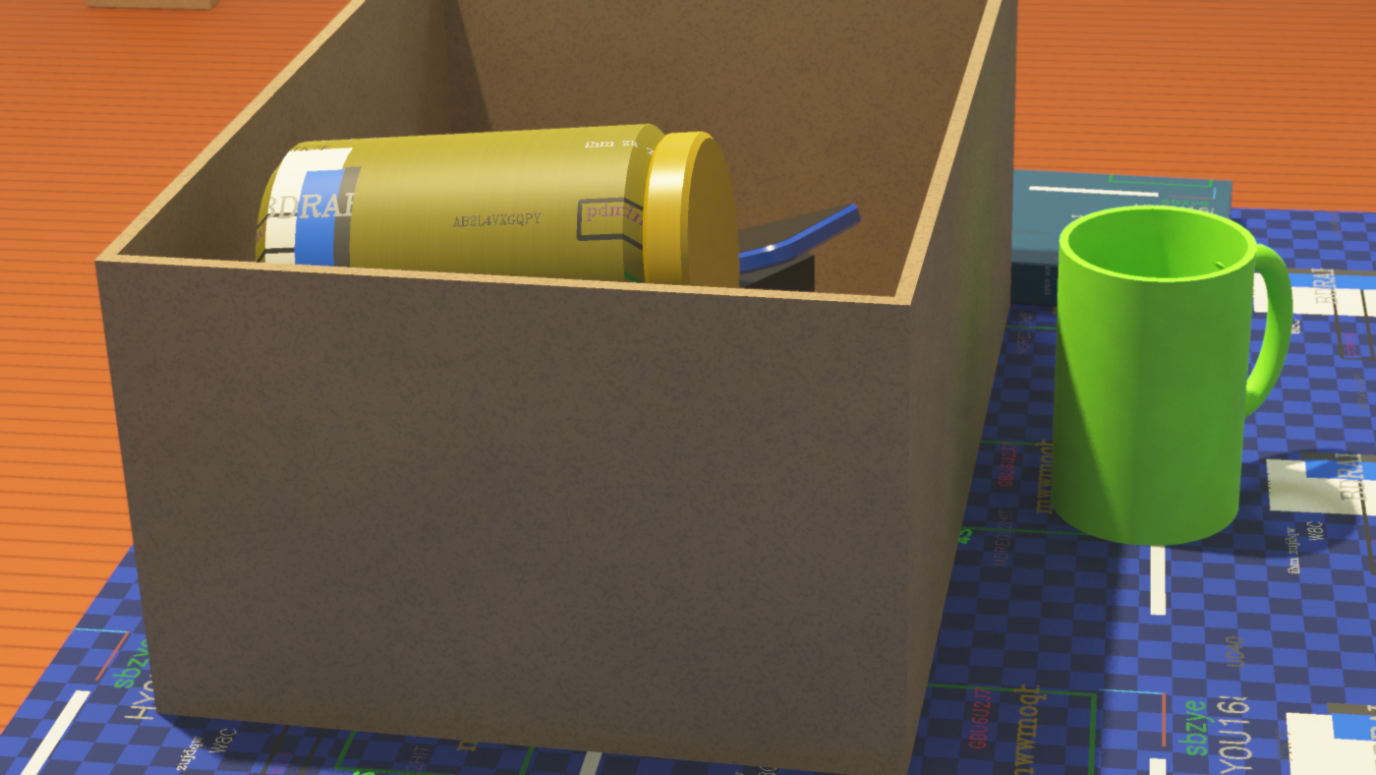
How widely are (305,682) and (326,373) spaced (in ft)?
0.389

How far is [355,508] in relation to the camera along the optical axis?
0.870m

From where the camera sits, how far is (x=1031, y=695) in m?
0.917

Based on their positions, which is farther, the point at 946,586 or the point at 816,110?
the point at 816,110

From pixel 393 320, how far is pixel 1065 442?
29.7cm

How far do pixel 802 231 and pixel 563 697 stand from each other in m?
0.219

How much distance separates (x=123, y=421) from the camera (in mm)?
873

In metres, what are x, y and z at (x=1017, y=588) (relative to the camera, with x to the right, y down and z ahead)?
(0.121, 0.074, 0.982)

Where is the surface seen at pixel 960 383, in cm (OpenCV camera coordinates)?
(10.0, -0.2, 98.4)

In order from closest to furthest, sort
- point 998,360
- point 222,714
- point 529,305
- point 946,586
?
point 529,305 < point 222,714 < point 946,586 < point 998,360

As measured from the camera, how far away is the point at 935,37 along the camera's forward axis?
3.789ft

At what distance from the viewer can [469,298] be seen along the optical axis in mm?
828

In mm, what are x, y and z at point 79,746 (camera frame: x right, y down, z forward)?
(-206, 122, 906)

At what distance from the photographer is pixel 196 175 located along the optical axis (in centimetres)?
91.5

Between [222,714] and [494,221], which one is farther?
[222,714]

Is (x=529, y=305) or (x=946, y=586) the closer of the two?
(x=529, y=305)

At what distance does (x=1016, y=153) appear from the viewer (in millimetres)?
3286

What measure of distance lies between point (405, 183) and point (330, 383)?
7.3cm

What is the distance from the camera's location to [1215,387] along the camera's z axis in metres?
0.985

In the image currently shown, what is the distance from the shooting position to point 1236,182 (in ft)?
10.438

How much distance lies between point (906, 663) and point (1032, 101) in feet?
8.734

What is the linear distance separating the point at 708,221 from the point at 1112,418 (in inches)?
7.78

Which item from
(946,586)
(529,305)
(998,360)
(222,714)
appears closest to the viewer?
(529,305)
